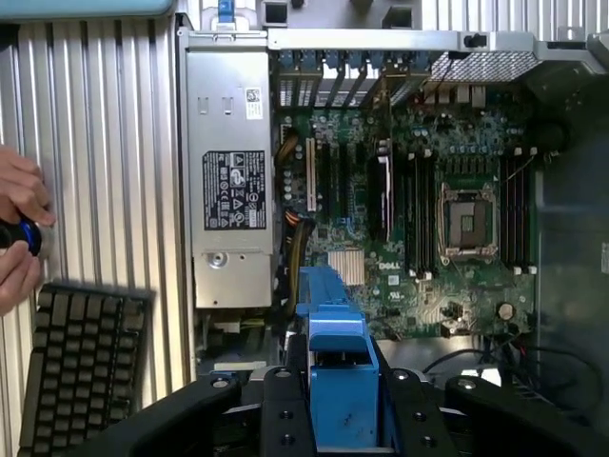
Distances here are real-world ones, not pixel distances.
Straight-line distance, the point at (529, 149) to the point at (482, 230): 11.4 cm.
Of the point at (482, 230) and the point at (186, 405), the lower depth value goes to the point at (186, 405).
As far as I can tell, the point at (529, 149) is 45.7 cm from the camera.
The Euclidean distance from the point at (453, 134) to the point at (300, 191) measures 20.5 cm.
